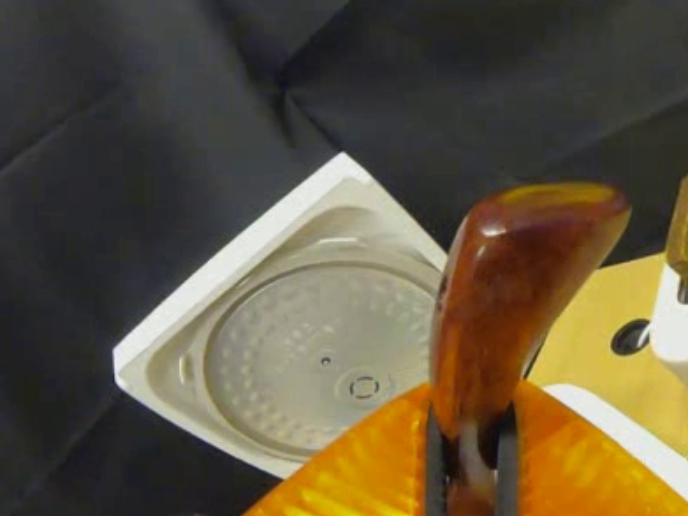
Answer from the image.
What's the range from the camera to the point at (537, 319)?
The point at (537, 319) appears at a camera distance of 9.6 cm.
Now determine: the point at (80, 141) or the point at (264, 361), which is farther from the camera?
Comparing how far the point at (80, 141) and the point at (264, 361) are from the camera, the farther is the point at (80, 141).
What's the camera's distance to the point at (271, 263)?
The point at (271, 263) has a depth from the camera of 34.8 cm.
